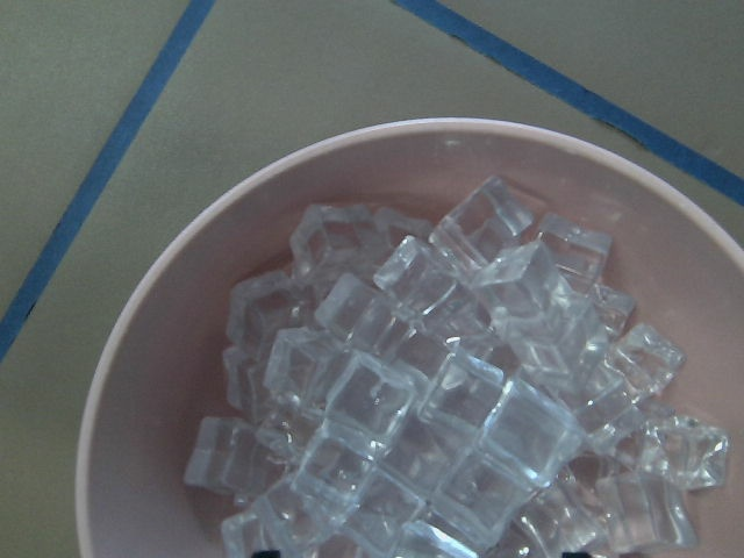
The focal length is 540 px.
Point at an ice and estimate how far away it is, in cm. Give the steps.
Pixel: (486, 223)
Edges: (448, 257), (516, 200)
Apparent size = sqrt((516 - 448)**2 + (257 - 200)**2) = 89 px
True size ~ 2.8 cm
Distance = focal length * true size / apparent size = 540 * 2.8 / 89 = 17.0 cm
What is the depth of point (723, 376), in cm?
17.0
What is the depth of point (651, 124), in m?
0.23
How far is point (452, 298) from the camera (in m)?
0.18
